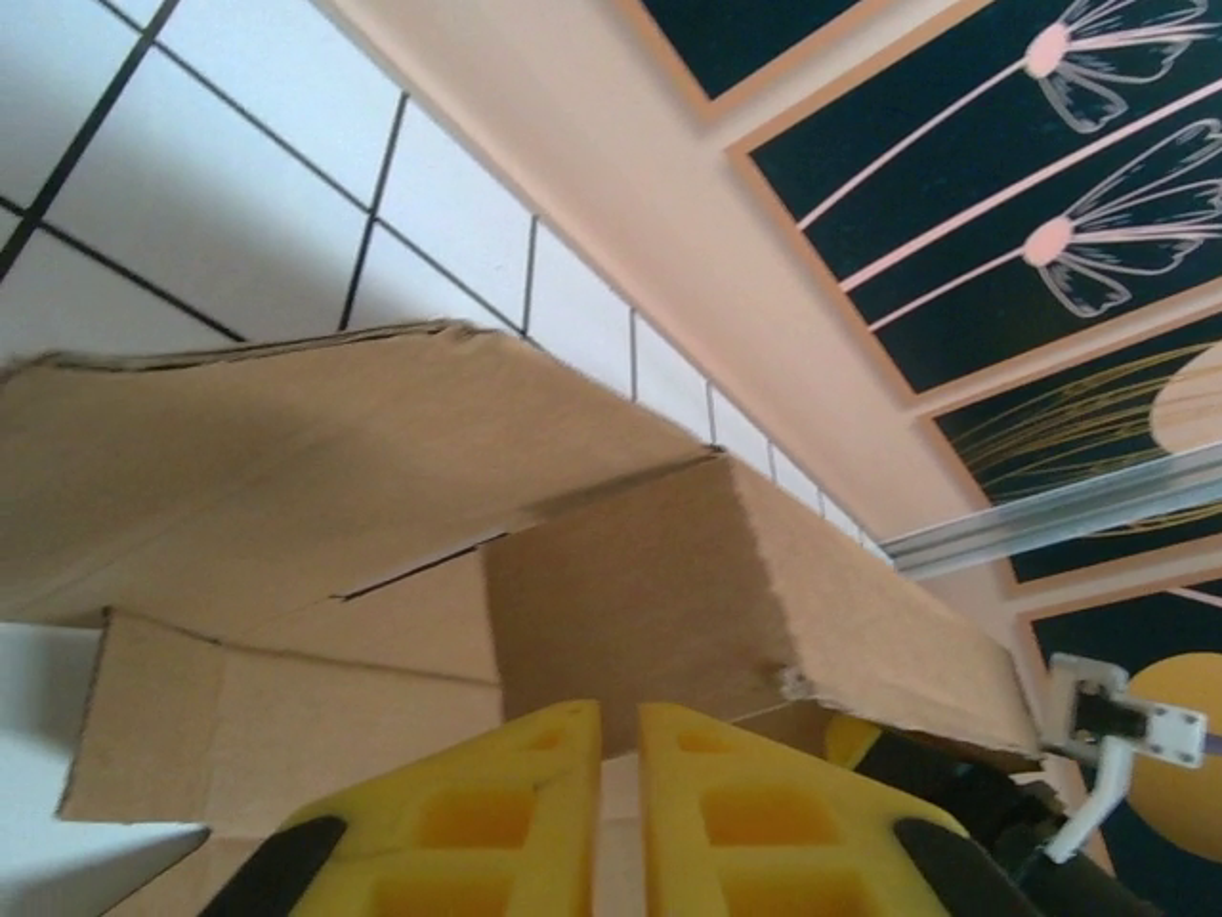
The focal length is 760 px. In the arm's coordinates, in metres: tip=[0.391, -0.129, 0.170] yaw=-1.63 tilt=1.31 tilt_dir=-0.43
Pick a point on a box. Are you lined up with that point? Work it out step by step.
Box: pixel (350, 549)
Spot straight below the gripper: (52, 869)
Error right in the picture ≈ 0.000 m
Error up in the picture ≈ 0.052 m
Picture right, in the arm's axes = (cos(yaw), sin(yaw)) = (cos(-1.63), sin(-1.63)) = (-0.059, -0.998)
Picture up, in the arm's axes = (-sin(yaw), cos(yaw)) = (0.998, -0.059)
Move = error right × picture right + error up × picture up = 0.000 × (-0.059, -0.998) + 0.052 × (0.998, -0.059) = (0.052, -0.003) m
Target = tip + move = (0.391, -0.129) + (0.052, -0.003) = (0.443, -0.132) m
Distance to move = √(0.052² + (-0.003)²) = 0.052 m
Lined up (within 0.02 m)? 0.052 ≥ 0.02, so no
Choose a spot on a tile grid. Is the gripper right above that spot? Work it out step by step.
Tile grid: pixel (31, 214)
Spot straight below the gripper: (52, 869)
Error right in the picture ≈ -0.074 m
Error up in the picture ≈ 0.158 m
Picture right, in the arm's axes = (cos(yaw), sin(yaw)) = (cos(-1.63), sin(-1.63)) = (-0.059, -0.998)
Picture up, in the arm's axes = (-sin(yaw), cos(yaw)) = (0.998, -0.059)
Move = error right × picture right + error up × picture up = -0.074 × (-0.059, -0.998) + 0.158 × (0.998, -0.059) = (0.162, 0.065) m
Target = tip + move = (0.391, -0.129) + (0.162, 0.065) = (0.553, -0.064) m
Distance to move = √(0.162² + 0.065²) = 0.175 m
Lined up (within 0.02 m)? 0.175 ≥ 0.02, so no
